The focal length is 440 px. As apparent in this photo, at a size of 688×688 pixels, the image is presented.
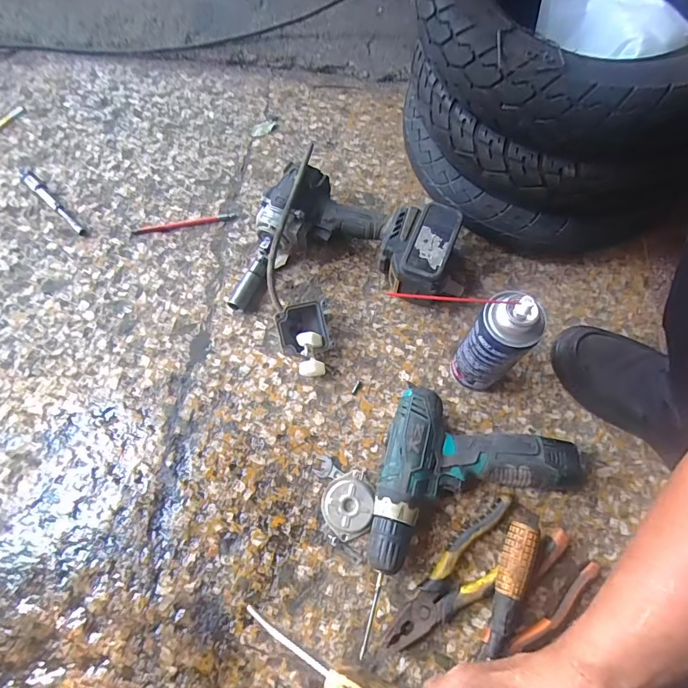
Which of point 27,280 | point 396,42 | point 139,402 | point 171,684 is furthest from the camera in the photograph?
point 396,42

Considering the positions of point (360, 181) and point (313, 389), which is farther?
point (360, 181)

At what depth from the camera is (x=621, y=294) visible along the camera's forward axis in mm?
572

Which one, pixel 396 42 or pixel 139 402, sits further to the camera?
pixel 396 42

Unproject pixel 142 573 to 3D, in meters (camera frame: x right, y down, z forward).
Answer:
(-0.209, 0.238, 0.456)

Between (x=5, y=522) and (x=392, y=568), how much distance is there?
16.26 inches

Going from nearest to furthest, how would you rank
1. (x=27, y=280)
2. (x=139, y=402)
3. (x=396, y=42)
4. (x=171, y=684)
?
(x=171, y=684), (x=139, y=402), (x=27, y=280), (x=396, y=42)

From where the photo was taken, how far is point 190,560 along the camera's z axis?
1.513 ft

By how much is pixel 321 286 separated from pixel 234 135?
0.292 metres

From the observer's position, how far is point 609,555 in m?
0.461

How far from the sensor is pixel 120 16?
71.7 cm

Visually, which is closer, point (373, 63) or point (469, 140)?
point (469, 140)

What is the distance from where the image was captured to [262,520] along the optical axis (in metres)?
0.476

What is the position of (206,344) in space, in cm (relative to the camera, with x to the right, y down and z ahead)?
(-17.3, 0.1, 55.0)

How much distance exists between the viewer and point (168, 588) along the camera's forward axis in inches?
17.76

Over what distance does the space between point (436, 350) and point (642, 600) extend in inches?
12.94

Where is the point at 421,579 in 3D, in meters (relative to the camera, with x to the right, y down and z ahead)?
(0.080, 0.243, 0.453)

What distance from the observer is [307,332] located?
20.35 inches

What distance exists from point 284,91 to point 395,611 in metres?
0.736

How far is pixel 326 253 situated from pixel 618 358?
0.377m

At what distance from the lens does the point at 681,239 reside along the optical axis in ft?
1.880

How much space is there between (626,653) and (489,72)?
0.467 m

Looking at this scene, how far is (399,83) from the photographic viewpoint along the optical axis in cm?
69.6
